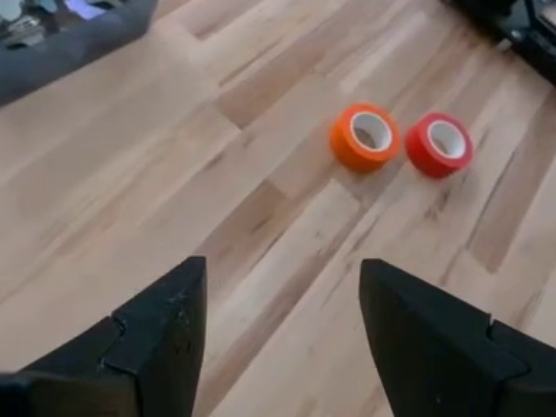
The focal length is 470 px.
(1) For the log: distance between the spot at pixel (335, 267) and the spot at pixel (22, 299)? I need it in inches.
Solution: The distance of the spot at pixel (335, 267) from the spot at pixel (22, 299) is about 9.6 inches.
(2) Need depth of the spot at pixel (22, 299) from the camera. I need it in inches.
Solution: The spot at pixel (22, 299) has a depth from the camera of 12.0 inches.
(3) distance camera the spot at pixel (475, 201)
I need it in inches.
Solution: The range from the camera to the spot at pixel (475, 201) is 19.6 inches.
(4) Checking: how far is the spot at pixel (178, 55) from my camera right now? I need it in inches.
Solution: The spot at pixel (178, 55) has a depth from the camera of 16.9 inches.
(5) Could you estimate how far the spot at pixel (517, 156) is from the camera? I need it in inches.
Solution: Relative to the camera, the spot at pixel (517, 156) sits at a depth of 21.6 inches.
